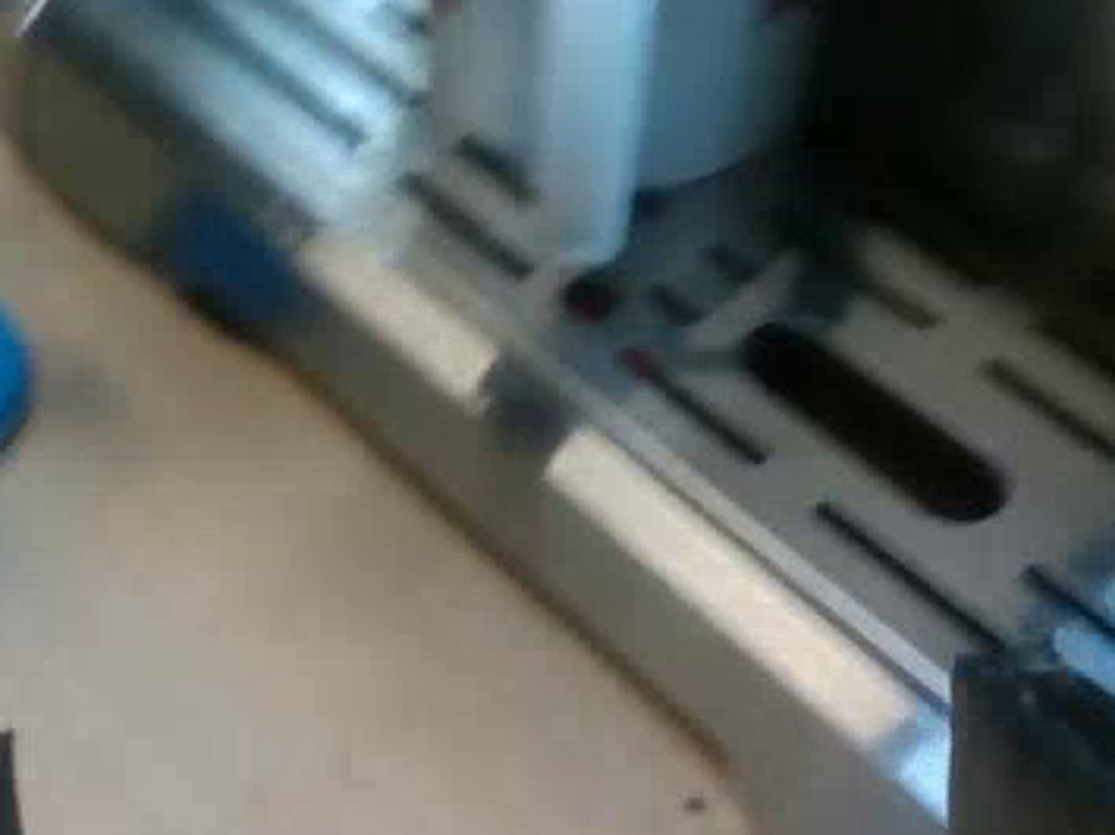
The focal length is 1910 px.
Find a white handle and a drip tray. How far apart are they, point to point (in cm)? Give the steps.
White handle: at (598, 7), depth ≈ 30.5 cm
Drip tray: at (865, 437), depth ≈ 35.3 cm
Gap in the image plane ≈ 8.7 cm
Depth gap = 35.3 − 30.5 = 4.8 cm
Total distance = √(gap in the image plane² + depth gap²) = √(8.7² + 4.8²) = 9.9 cm
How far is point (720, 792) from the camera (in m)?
0.366
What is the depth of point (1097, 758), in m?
0.097
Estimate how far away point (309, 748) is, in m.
0.371
